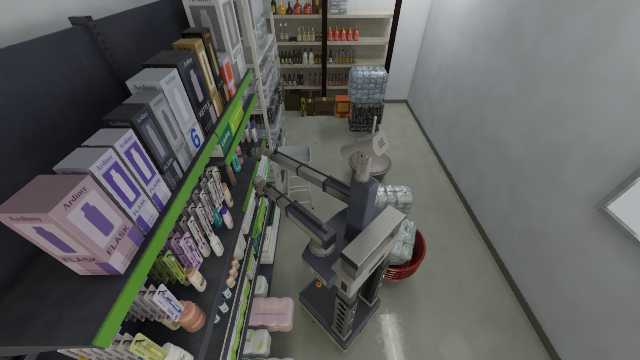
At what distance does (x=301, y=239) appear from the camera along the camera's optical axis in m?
2.853

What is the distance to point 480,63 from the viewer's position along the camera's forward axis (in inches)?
113.44

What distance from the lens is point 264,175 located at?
7.464 feet

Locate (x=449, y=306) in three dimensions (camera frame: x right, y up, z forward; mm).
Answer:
(1233, -1205, 2308)

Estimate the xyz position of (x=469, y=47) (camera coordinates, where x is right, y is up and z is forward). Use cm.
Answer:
(190.6, 168.9, 309.1)

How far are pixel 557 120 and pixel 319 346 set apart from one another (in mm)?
2707

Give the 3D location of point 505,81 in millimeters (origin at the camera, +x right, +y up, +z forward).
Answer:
(1910, 1014, 2495)

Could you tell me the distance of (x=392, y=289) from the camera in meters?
2.426

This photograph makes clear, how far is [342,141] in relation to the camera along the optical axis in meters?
4.319

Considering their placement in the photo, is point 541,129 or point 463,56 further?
point 463,56

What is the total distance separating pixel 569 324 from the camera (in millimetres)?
1867

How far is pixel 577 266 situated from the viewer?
180.6 cm

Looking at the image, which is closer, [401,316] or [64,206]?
[64,206]

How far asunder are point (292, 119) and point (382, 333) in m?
3.928

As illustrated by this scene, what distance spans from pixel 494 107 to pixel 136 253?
3.287 m

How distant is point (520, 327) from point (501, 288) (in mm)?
347

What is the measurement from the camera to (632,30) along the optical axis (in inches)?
58.32

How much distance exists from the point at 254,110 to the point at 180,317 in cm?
166.7

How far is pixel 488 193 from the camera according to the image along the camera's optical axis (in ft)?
9.046

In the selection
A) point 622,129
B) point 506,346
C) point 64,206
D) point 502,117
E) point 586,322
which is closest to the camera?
point 64,206

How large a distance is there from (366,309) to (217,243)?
141.0cm

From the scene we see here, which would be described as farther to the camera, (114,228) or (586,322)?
(586,322)

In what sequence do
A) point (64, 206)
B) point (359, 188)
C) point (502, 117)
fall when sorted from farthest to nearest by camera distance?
1. point (502, 117)
2. point (359, 188)
3. point (64, 206)
